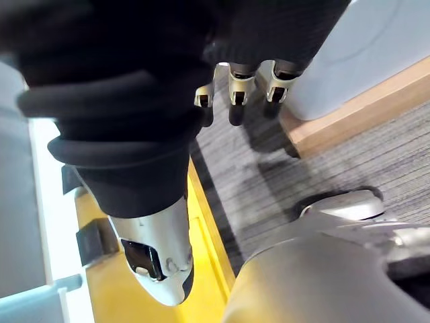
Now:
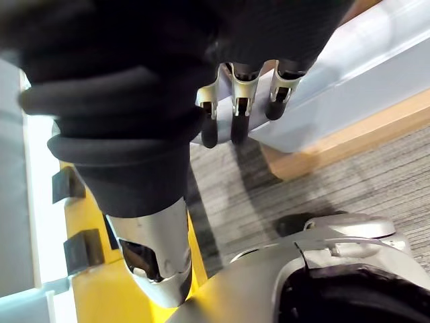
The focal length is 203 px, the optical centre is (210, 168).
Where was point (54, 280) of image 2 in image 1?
[65, 277]
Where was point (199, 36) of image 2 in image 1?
on the gripper
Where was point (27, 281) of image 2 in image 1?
[38, 279]
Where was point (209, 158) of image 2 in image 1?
[220, 143]
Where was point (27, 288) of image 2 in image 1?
[39, 285]
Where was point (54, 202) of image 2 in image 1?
[64, 192]
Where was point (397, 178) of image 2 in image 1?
[422, 147]
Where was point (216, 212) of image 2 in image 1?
[230, 197]
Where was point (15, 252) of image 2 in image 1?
[25, 249]
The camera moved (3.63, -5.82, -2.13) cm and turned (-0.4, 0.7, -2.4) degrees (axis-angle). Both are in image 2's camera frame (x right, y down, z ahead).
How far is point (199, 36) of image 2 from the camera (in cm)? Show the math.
Same point in image 1: it moves with the camera, so can't triangulate
Depth ≈ 4.7 cm
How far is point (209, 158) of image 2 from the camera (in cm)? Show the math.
Same point in image 1: (220, 143)
Lens distortion: small
With the camera's turn undone = (220, 143) rotated by (0.4, -0.7, 2.4) degrees = (219, 142)
Parallax in y = 142 - 158 = -16 px
Pixels from centre = 142 - 168 = -26 px
Depth = (focal length · move down - pixels from centre · move ahead) / parallax = (203 · (-5.82) - (-26) · (-2.13)) / (-16) = (-1181.46 - 55.38) / (-16) = -1236.84 / (-16) = 77.3 cm
